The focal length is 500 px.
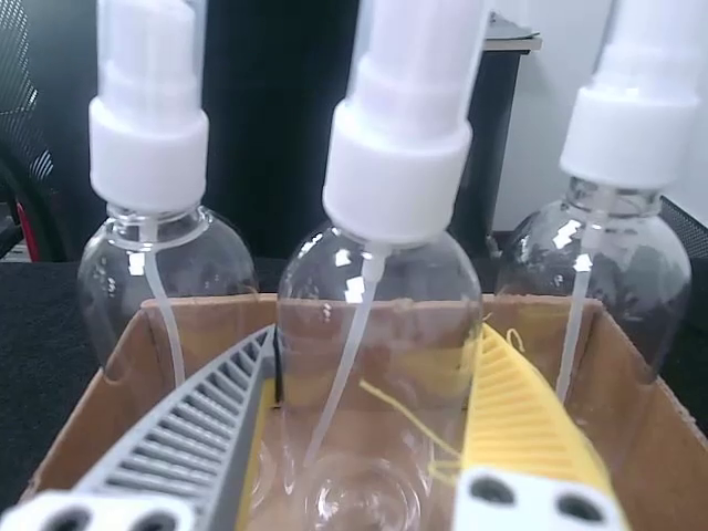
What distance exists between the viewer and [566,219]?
0.112 meters

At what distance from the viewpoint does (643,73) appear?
9.1cm

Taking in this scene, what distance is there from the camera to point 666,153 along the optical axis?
0.095 m

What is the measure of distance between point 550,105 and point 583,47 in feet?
0.578

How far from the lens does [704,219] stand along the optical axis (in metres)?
1.048

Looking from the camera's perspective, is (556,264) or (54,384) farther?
(54,384)

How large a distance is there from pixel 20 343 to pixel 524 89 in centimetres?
157.1

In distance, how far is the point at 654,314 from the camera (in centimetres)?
10.8

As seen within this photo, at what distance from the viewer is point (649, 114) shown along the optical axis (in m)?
0.092

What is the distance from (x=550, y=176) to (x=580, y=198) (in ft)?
5.374

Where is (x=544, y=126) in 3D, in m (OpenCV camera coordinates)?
(0.627, -0.406, 1.553)

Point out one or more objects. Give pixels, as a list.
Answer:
- box (635, 409)

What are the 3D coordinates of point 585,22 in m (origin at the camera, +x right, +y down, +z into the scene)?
(0.679, -0.655, 1.400)

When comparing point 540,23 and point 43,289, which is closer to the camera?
point 43,289

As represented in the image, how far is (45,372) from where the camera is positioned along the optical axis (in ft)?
0.741

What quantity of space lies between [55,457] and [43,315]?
0.164 metres

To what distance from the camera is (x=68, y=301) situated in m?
0.273
